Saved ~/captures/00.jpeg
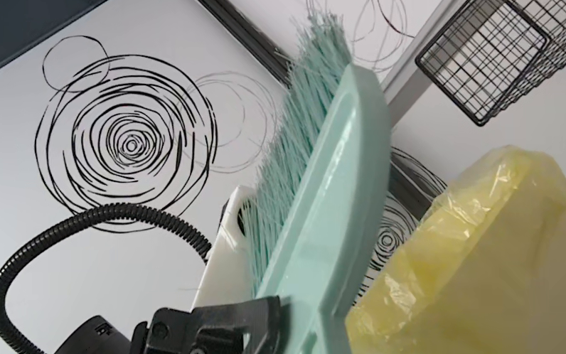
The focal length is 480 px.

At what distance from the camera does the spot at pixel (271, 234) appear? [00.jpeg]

About 19.9 cm.

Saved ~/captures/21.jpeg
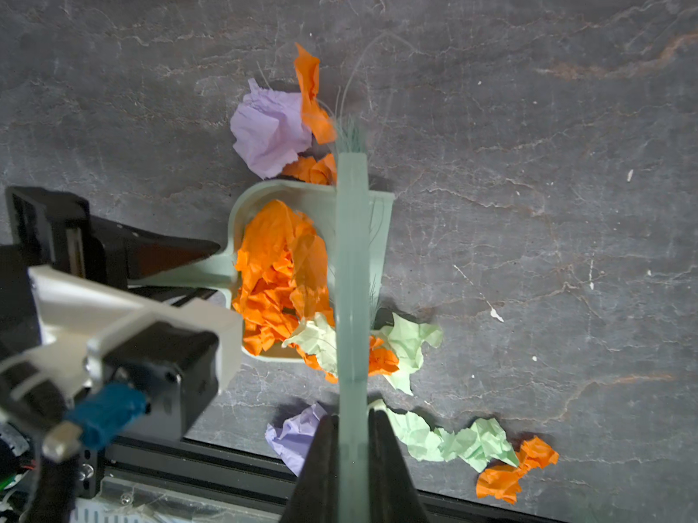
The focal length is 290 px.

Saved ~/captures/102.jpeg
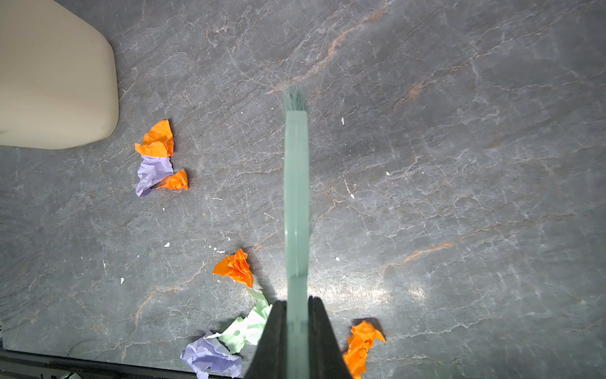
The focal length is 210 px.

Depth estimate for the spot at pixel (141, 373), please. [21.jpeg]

About 10.2 cm.

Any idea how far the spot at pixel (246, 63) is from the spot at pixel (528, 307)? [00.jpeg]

About 69.9 cm.

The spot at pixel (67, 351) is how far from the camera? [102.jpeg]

About 40.6 cm.

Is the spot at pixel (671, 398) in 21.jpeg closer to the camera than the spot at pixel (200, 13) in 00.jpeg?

Yes.

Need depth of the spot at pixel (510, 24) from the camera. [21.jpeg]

About 22.2 cm.

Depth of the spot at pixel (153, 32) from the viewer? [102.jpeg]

About 34.5 cm.

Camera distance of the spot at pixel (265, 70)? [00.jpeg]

About 93.4 cm.

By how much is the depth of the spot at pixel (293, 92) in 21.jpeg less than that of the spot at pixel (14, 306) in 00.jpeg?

48.0 cm.

